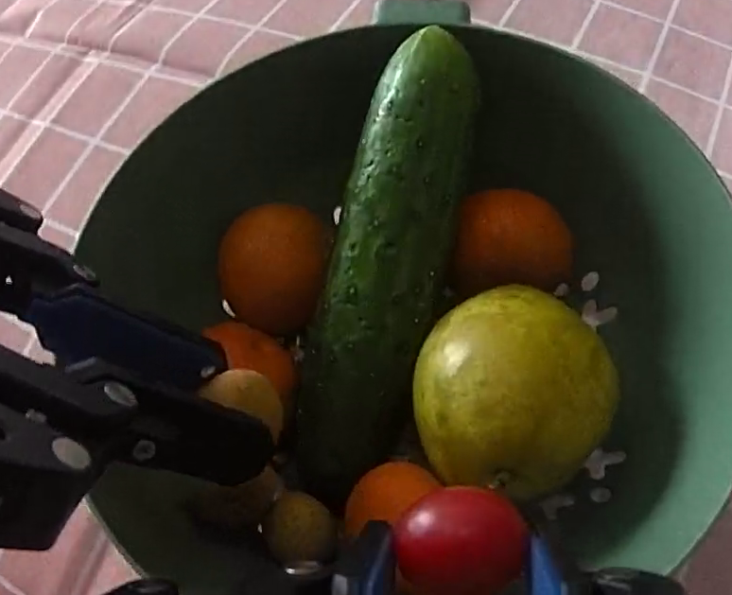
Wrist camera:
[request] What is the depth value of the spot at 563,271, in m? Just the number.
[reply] 0.238
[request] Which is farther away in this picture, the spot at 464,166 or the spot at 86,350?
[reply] spot at 464,166
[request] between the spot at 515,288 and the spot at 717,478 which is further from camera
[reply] spot at 515,288
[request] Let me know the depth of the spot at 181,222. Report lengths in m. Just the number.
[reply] 0.236
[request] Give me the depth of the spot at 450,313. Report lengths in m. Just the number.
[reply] 0.214
